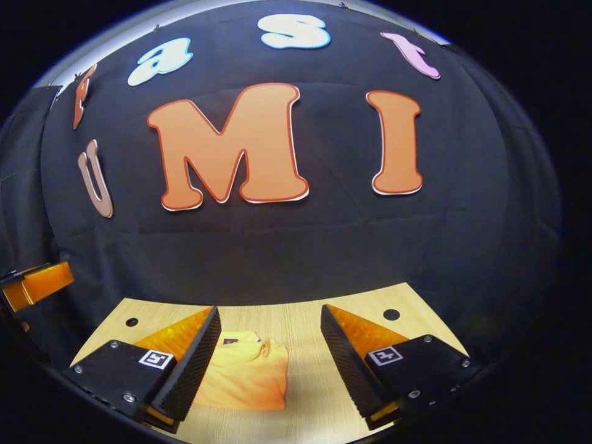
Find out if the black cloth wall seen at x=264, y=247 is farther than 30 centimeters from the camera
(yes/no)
Yes.
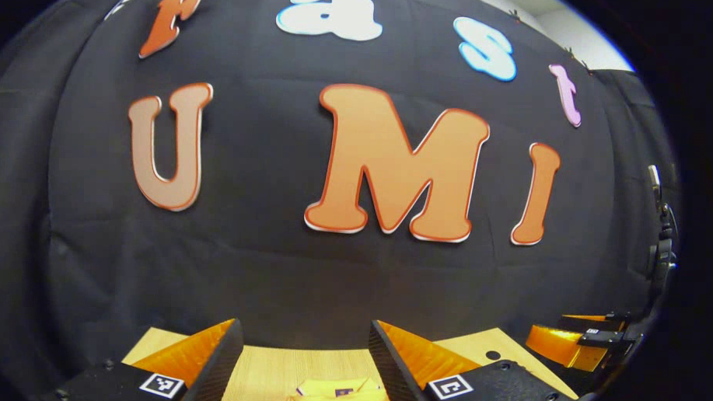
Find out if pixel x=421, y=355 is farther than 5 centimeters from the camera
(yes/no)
Yes.
